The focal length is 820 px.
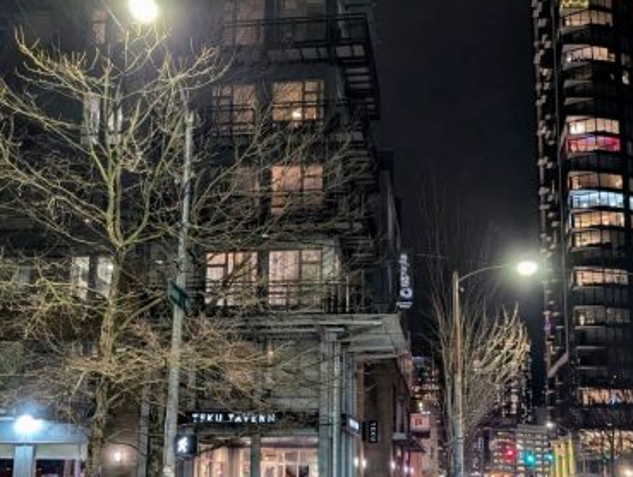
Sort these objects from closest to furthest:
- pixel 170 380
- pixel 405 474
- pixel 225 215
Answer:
pixel 170 380 → pixel 225 215 → pixel 405 474

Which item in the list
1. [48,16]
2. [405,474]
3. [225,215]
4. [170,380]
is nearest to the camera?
[170,380]

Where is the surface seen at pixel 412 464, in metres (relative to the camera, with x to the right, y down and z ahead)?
(6.97, 16.37, 58.58)

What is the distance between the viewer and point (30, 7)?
1225 inches

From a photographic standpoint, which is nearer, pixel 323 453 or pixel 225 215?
pixel 225 215

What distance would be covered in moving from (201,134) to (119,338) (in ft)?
25.8

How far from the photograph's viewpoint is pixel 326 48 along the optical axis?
32.5 meters

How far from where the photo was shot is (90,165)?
78.8 feet

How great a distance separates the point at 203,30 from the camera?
2465cm

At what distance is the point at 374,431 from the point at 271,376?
13811mm

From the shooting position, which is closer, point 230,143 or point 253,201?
point 253,201

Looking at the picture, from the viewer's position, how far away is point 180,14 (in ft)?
81.2

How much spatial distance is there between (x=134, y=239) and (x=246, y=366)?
574cm

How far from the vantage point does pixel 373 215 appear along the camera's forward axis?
32.9 metres

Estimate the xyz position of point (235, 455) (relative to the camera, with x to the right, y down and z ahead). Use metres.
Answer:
(-3.17, 8.52, 31.70)

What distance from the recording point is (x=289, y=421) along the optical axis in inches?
991

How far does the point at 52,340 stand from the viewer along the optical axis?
2243 cm

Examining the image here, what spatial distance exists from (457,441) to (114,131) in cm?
1521

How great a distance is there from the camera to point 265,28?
110ft

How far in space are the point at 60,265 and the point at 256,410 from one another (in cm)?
801

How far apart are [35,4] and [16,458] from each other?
53.2 feet

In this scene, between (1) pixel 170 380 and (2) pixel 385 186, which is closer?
(1) pixel 170 380

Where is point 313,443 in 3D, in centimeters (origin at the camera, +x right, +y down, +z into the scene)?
(-13, 768, 3027)
